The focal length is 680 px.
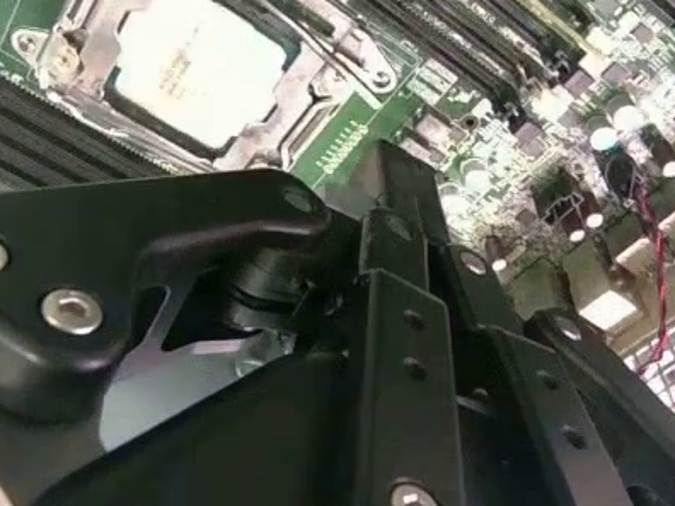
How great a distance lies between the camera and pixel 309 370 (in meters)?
0.085

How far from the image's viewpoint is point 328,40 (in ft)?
0.647

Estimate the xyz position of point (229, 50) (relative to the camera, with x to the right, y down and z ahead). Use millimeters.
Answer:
(-32, -60, 196)

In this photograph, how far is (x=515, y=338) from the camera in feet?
0.327

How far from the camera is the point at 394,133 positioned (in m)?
0.220

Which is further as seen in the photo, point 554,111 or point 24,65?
point 24,65

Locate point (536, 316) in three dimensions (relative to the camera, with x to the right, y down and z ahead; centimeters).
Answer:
(3.5, 1.1, 11.8)

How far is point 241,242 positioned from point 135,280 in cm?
2.3

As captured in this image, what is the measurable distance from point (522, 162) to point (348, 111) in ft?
0.201

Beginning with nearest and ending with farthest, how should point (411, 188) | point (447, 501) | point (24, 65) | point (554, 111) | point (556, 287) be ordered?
point (447, 501), point (411, 188), point (554, 111), point (24, 65), point (556, 287)

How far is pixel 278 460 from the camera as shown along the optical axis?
71mm

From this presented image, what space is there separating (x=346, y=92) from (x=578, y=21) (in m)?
0.070

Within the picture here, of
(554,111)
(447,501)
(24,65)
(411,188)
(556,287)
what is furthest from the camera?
(556,287)

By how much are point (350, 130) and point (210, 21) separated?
0.057 meters

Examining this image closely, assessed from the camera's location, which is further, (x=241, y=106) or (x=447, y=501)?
(x=241, y=106)

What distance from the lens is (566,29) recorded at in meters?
0.190

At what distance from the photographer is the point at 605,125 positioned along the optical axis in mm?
206

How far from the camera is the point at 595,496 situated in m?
0.074

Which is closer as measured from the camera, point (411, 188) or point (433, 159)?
point (411, 188)

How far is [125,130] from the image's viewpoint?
22.2 cm

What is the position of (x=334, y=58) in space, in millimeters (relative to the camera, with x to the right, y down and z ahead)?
(-1, -59, 200)

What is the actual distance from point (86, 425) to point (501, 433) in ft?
0.166

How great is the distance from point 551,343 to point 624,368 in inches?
0.52
